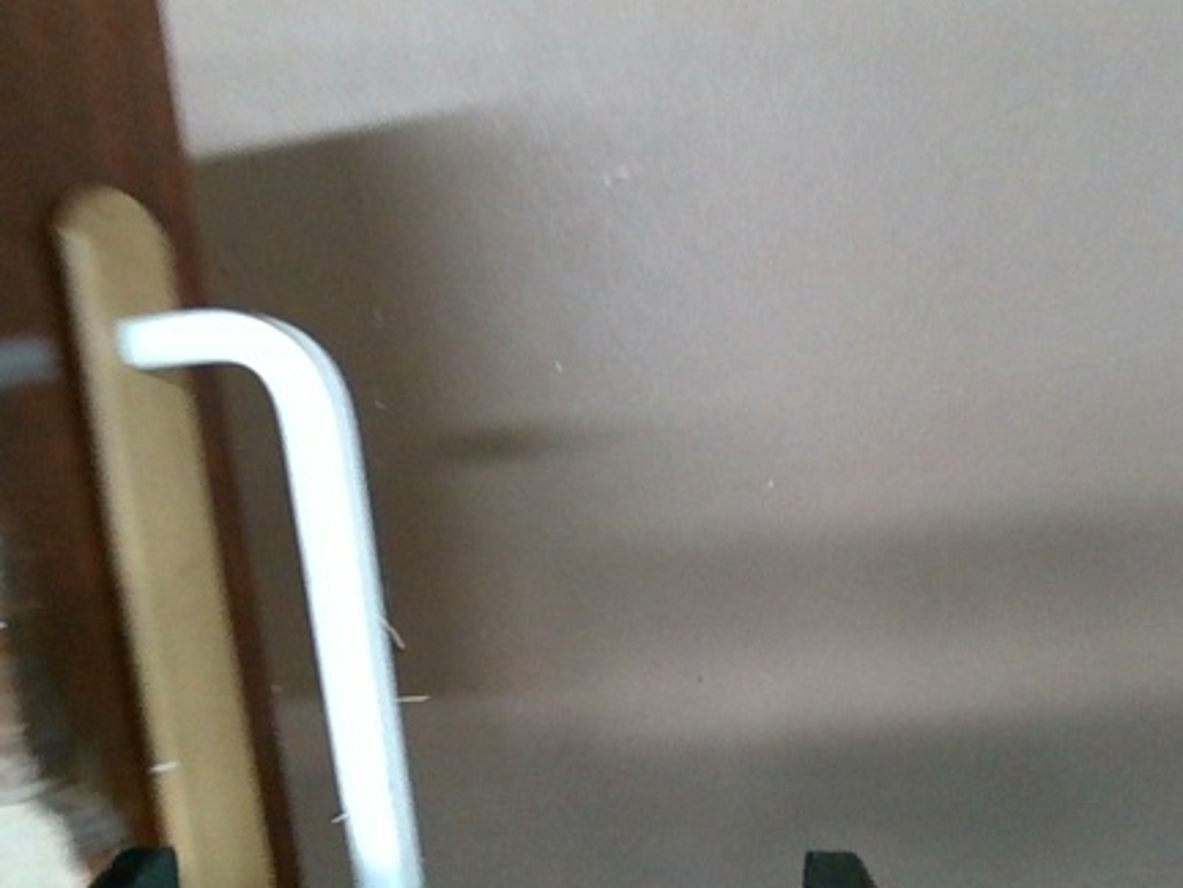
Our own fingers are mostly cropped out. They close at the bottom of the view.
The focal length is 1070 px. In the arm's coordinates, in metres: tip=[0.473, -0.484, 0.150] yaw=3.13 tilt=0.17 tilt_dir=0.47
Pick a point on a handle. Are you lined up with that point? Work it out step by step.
Handle: at (316, 415)
Spot straight below the gripper: (603, 597)
Offset right in the picture ≈ -0.026 m
Offset up in the picture ≈ 0.072 m
Picture right, in the arm's axes = (cos(yaw), sin(yaw)) = (cos(3.13), sin(3.13)) = (-1.000, 0.012)
Picture up, in the arm's axes = (-sin(yaw), cos(yaw)) = (-0.012, -1.000)
Move = offset right × picture right + offset up × picture up = -0.026 × (-1.000, 0.012) + 0.072 × (-0.012, -1.000) = (0.025, -0.072) m
Target = tip + move = (0.473, -0.484) + (0.025, -0.072) = (0.498, -0.556) m
Distance to move = √(0.025² + (-0.072)²) = 0.076 m
Lined up (within 0.02 m)? 0.076 ≥ 0.02, so no
